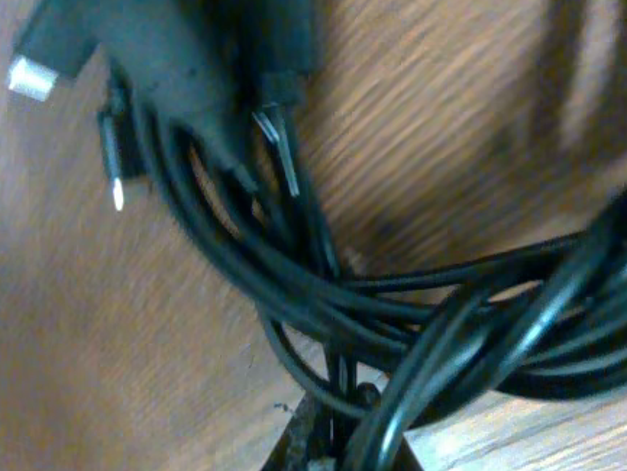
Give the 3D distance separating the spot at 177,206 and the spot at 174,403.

The segment joining the spot at 177,206 and the spot at 174,403 has a length of 74 millimeters.

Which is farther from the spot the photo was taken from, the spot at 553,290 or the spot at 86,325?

As for the spot at 553,290 and the spot at 86,325, the farther away is the spot at 86,325.

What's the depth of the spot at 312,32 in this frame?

By my estimate, the spot at 312,32 is 81 millimeters from the camera.

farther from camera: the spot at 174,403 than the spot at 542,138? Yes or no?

Yes.

